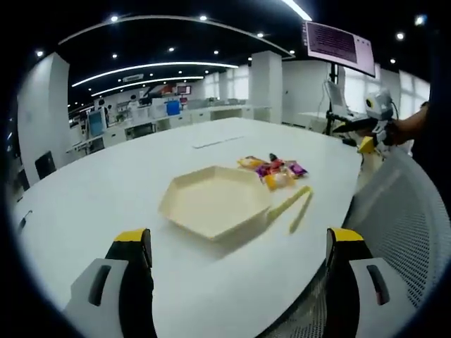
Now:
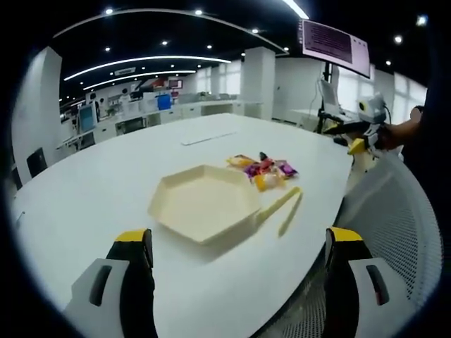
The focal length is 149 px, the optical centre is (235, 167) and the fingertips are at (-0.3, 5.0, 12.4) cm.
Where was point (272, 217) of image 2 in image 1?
[282, 216]
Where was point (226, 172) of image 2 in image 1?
[237, 173]
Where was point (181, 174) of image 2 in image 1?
[192, 174]
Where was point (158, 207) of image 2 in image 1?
[168, 206]
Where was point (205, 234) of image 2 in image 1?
[215, 230]
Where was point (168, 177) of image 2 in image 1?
[180, 177]
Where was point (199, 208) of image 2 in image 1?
[210, 206]
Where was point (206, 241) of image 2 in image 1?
[216, 237]
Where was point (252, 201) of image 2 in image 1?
[262, 199]
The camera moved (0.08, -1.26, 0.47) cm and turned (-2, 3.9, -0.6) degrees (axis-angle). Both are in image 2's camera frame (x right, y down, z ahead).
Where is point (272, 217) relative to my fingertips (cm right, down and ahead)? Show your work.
Match in image 1: (282, 216)
Lens distortion: small
With the camera's turn undone = (282, 216) rotated by (2, -3.9, 0.6) degrees = (270, 210)
Shift in y = 210 - 217 = -7 px, too small to triangulate
Estimated depth ~ 26.5 cm
Right of the camera ~ 6.9 cm
Down from the camera ~ 9.5 cm
Offset = (right, down, depth) - fingertips = (6.9, 9.5, 26.5) - (-0.3, 5.0, 12.4) = (7.2, 4.5, 14.1) cm
Between the fingers? no
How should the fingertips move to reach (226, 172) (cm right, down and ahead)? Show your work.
Match in image 1: (237, 173)
Lens distortion: small
With the camera's turn undone = (237, 173) rotated by (2, -3.9, 0.6) degrees = (227, 168)
Shift in y = 168 - 172 = -4 px, too small to triangulate
Estimated depth ~ 36.3 cm
Right of the camera = (x - centre x) * depth / focal length = (226 - 235) * 36.3 / 149 = -2.2 cm
Down from the camera = (y - centre y) * depth / focal length = (172 - 167) * 36.3 / 149 = 1.2 cm
Offset = (right, down, depth) - fingertips = (-2.2, 1.2, 36.3) - (-0.3, 5.0, 12.4) = (-1.9, -3.8, 23.9) cm
Between the fingers? no
